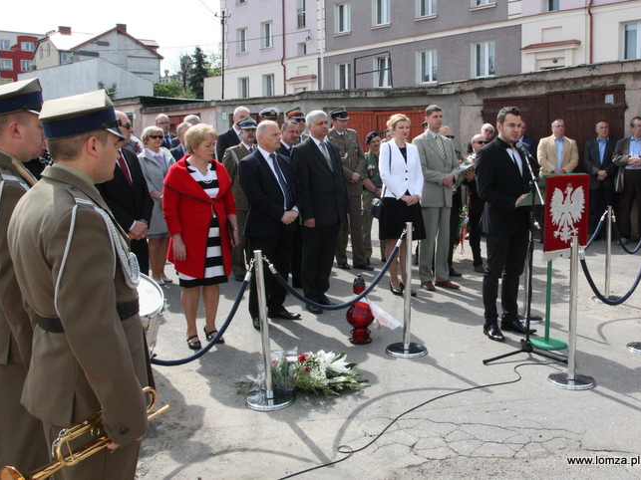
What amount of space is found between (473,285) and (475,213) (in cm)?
125

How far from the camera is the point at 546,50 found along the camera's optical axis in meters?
25.6

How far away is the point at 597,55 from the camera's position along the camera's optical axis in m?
24.7

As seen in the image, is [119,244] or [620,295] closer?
[119,244]

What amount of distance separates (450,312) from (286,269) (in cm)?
193

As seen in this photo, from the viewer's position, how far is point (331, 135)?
9.39 m

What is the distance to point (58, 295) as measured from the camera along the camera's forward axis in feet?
6.93

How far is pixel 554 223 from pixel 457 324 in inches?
70.7

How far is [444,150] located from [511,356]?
131 inches

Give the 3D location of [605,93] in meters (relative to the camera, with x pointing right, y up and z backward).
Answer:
(5.52, 2.84, -11.95)

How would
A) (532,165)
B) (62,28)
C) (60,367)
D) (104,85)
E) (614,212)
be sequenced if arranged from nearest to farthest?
(60,367), (532,165), (614,212), (104,85), (62,28)

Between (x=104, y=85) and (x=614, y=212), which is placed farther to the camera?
(x=104, y=85)

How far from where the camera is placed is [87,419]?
89.5 inches

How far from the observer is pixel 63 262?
82.9 inches

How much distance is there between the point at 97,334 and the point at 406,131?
5.97 metres

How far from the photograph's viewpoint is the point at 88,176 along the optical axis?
7.74ft

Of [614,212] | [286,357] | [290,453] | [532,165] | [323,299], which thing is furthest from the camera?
[614,212]

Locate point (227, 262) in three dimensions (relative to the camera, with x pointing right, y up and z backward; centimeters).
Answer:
(-88, -21, -584)

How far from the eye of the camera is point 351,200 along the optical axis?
376 inches

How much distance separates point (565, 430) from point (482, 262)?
5.77 m

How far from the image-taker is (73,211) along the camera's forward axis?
2154mm

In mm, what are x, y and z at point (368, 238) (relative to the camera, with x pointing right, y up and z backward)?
(750, 23, -9682)

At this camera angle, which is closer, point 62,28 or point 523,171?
point 523,171
